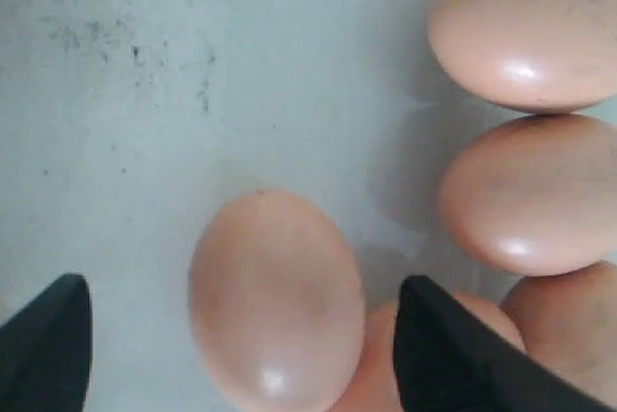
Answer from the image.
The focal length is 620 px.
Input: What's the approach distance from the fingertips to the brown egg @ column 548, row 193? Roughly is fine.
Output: 4 cm
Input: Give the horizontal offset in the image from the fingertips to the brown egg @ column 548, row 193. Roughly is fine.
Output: right: 7 cm
